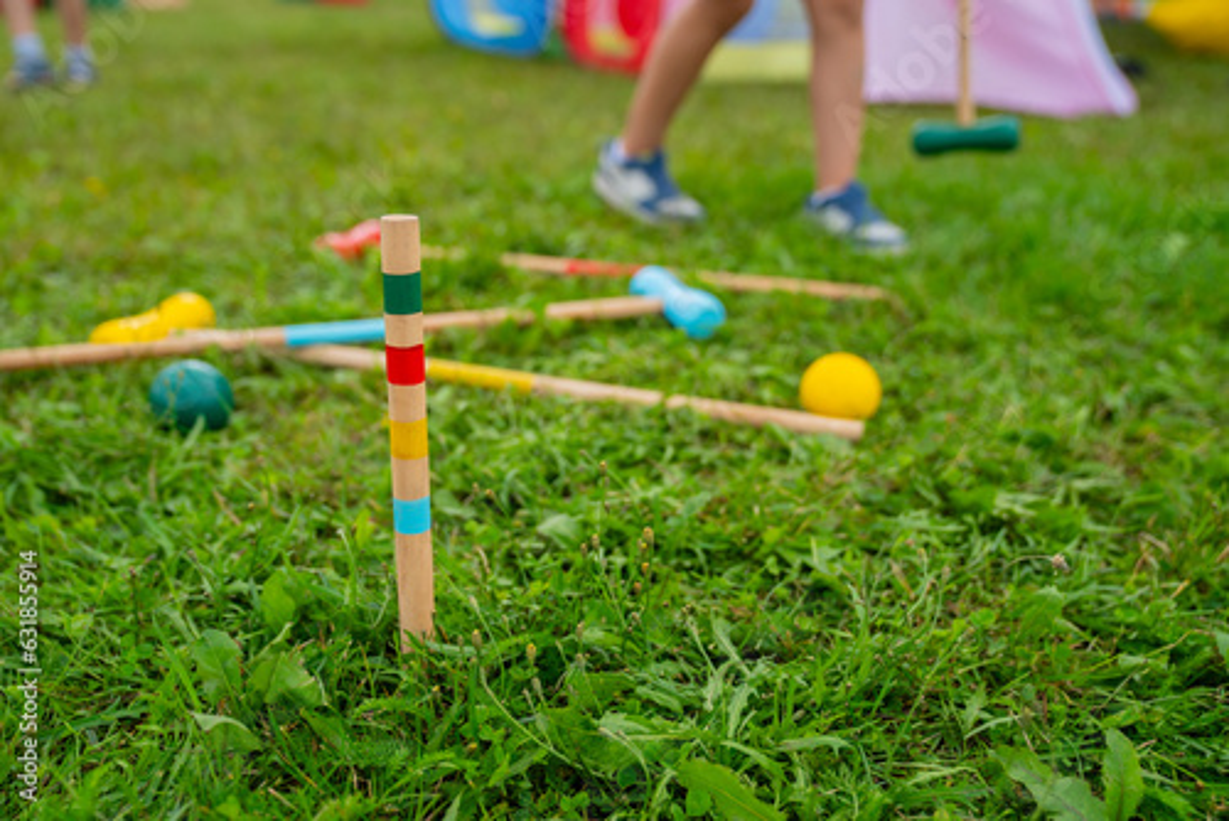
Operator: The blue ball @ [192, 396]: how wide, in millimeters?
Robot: 75 mm
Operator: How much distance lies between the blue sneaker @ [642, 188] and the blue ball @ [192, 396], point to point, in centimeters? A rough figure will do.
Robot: 83 cm
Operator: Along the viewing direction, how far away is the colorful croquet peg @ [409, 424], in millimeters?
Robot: 934 mm
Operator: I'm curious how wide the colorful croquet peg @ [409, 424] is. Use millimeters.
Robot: 23 mm
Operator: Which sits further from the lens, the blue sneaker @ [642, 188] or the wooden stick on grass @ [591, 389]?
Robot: the blue sneaker
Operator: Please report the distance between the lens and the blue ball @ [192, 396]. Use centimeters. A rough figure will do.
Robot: 128 cm
